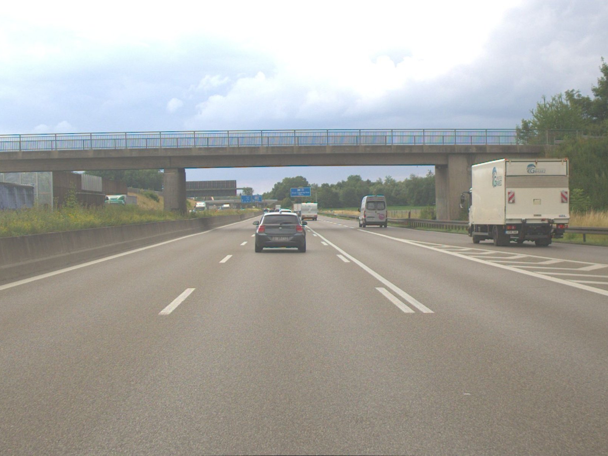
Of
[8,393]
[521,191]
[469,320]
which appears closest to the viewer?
[8,393]

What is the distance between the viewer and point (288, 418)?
371 inches

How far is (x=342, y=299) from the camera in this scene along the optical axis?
21726 millimetres

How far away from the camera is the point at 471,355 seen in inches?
532

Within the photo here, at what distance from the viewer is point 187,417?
377 inches

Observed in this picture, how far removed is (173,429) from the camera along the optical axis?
9.01 meters

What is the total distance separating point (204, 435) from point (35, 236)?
2257cm

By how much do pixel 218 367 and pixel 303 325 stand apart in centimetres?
455

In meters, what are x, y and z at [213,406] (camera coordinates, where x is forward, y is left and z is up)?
(10.15, 0.70, -1.38)

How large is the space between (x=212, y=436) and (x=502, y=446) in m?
1.91

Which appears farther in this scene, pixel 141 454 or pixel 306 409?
pixel 306 409

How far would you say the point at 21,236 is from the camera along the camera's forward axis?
95.5ft

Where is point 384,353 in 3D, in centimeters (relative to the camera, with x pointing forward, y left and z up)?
(1365, -84, -131)

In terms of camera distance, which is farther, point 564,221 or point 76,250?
point 564,221

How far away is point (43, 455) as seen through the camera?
8.00 m

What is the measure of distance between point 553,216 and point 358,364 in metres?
38.2

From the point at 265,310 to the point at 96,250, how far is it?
2082cm

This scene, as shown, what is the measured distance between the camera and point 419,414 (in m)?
9.68

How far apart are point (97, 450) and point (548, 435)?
3.01 meters

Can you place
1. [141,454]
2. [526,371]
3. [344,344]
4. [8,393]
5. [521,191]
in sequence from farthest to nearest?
[521,191]
[344,344]
[526,371]
[8,393]
[141,454]

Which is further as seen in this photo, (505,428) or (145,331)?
(145,331)

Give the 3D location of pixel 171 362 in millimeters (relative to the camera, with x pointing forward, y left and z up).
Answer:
(12947, 1317, -1326)

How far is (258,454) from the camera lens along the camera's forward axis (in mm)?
8058
